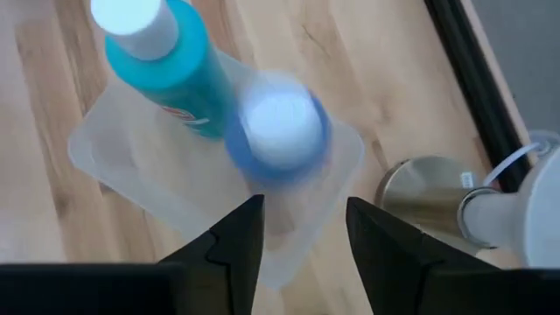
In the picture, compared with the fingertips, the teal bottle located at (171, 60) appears higher.
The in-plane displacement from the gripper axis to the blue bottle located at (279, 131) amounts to 1.1 centimeters to the left and 2.6 centimeters up.
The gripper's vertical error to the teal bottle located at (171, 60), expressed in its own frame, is 5.2 centimeters up.
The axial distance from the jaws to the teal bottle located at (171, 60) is 4.2 centimeters.
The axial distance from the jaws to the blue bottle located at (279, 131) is 1.4 centimeters.
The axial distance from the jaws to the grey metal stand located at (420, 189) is 12.5 centimeters.
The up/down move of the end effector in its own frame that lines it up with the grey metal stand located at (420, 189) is 5.5 centimeters down.
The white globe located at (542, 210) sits 8.5 centimeters from the gripper's fingertips.
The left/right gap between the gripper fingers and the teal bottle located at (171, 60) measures 6.1 centimeters to the left.
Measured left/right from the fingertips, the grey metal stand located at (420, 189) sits 11.0 centimeters to the right.
